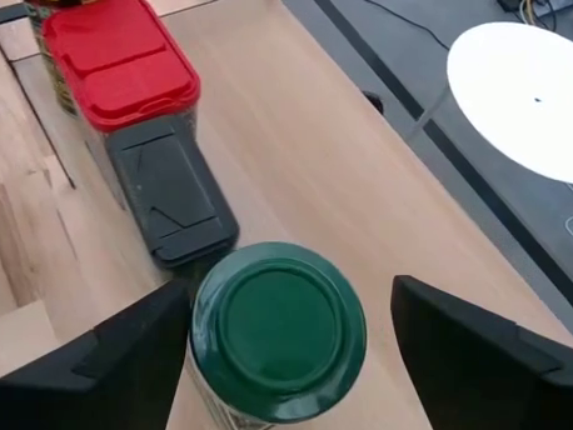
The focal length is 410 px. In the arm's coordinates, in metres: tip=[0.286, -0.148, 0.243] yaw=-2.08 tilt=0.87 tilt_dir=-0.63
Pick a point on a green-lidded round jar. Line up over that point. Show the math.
Green-lidded round jar: at (278, 328)
Spot straight below the gripper: (295, 294)
Offset right in the image: about -0.006 m
Offset up in the image: about -0.010 m
Image right, in the arm's axes = (cos(yaw), sin(yaw)) = (cos(-2.08), sin(-2.08)) = (-0.487, -0.873)
Image up, in the arm's axes = (-sin(yaw), cos(yaw)) = (0.873, -0.487)
Move = offset right * image right + offset up * image up = -0.006 * (-0.487, -0.873) + (-0.010) * (0.873, -0.487) = (-0.006, 0.010) m
Target = tip + move = (0.286, -0.148) + (-0.006, 0.010) = (0.280, -0.138) m
Distance to move = sqrt((-0.006)^2 + 0.010^2) = 0.012 m
Lined up already (within 0.02 m)? 0.012 < 0.02, so yes
